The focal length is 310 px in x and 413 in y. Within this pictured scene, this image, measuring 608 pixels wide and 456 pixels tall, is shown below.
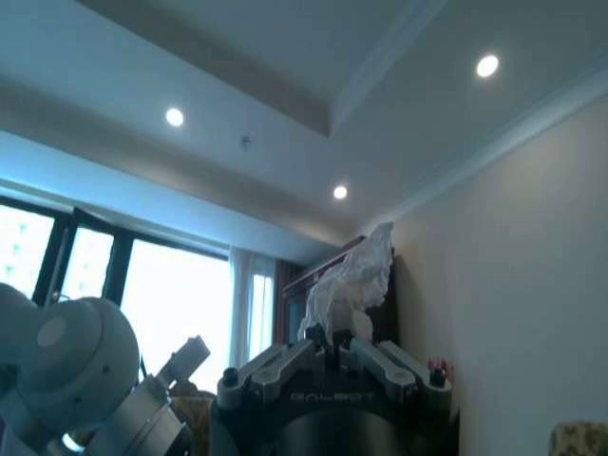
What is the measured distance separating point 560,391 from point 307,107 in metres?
2.114

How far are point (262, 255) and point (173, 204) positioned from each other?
162.9cm

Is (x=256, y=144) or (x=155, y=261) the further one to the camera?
(x=155, y=261)

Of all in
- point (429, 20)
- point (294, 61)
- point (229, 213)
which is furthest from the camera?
point (229, 213)

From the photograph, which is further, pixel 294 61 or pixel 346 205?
pixel 346 205

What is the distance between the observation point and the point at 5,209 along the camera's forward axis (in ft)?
10.279

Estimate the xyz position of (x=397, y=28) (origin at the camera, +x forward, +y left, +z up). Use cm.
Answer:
(189.7, -55.9, 94.1)

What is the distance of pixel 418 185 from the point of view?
2.930m

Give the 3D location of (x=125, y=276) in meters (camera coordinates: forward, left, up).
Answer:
(3.520, 2.074, -0.382)

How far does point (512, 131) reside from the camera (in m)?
2.211

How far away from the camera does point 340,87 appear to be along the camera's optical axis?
2.282 m

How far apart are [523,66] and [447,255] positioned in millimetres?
1118

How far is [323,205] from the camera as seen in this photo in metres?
3.399

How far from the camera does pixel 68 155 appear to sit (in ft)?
7.858

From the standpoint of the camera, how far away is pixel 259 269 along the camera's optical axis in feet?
14.333

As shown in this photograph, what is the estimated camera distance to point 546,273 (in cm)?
188.3

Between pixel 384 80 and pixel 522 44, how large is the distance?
79.7cm

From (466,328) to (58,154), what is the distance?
328.4cm

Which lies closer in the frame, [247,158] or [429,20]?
[429,20]

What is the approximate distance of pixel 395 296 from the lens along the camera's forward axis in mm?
2895

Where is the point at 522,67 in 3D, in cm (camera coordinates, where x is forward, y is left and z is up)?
(192.2, -134.9, 77.4)

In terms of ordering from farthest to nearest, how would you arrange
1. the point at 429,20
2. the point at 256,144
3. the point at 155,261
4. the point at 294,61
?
the point at 155,261, the point at 256,144, the point at 294,61, the point at 429,20

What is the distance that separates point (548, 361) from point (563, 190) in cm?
78.5
